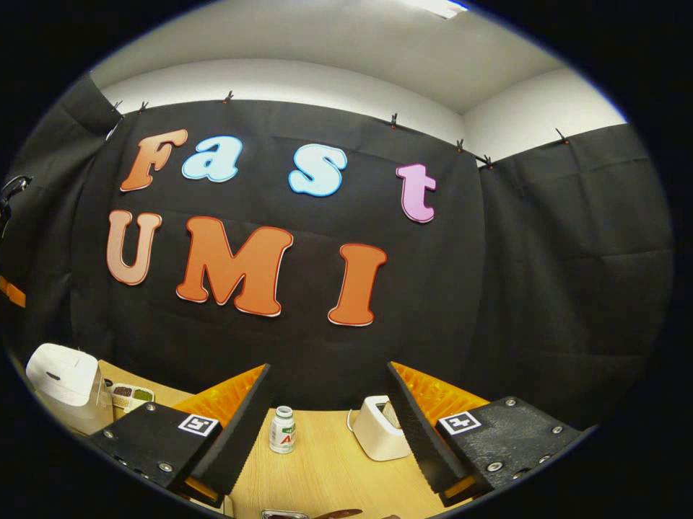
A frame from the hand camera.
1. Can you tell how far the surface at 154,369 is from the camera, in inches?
Somewhere near 21.9 in.
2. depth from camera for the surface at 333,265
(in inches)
Close to 28.6 in.
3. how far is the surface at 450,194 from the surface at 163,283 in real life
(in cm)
I'd say 118.0 cm.
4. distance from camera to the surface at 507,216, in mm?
About 797 mm from the camera.
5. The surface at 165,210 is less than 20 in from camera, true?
No.
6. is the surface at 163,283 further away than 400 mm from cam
Yes.
